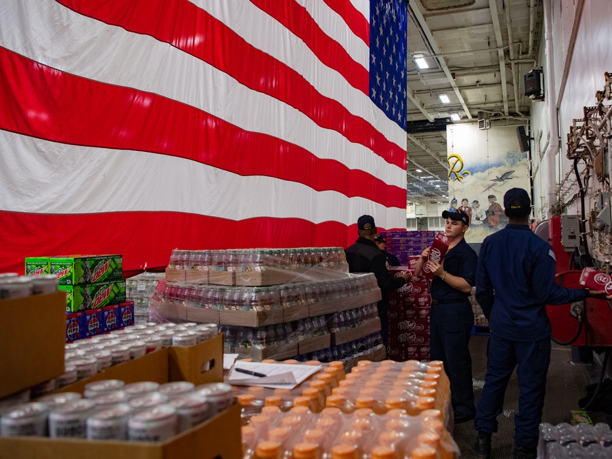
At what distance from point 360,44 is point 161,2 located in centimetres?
525

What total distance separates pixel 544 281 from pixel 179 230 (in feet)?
10.2

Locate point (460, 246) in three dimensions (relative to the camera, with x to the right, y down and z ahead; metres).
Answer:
(1.47, 0.16, 4.49)

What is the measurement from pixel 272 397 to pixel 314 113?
19.1 feet

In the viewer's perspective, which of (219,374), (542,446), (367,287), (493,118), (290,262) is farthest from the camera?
(493,118)

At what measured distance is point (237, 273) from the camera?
341cm

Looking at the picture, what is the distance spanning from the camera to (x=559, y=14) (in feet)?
29.7

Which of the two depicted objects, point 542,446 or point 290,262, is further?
point 290,262

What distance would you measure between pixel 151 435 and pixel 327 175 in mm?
6711

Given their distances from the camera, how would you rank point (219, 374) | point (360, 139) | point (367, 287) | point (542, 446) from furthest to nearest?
1. point (360, 139)
2. point (367, 287)
3. point (542, 446)
4. point (219, 374)

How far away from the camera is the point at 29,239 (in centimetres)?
324

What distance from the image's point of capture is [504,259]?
3.61 meters

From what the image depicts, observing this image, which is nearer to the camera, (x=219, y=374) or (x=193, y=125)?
(x=219, y=374)

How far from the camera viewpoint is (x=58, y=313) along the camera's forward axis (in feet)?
4.23

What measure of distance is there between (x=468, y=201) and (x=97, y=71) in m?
16.7

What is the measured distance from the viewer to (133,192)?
400 cm

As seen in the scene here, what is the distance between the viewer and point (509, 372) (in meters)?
3.64

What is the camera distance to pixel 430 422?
142 cm

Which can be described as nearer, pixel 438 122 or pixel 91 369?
pixel 91 369

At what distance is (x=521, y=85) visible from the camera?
17.5 m

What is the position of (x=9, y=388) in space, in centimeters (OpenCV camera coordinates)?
(-68, 36, 110)

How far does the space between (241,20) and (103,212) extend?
9.31 feet

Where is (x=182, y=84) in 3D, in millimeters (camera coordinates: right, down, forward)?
(-1159, -1360, 4500)
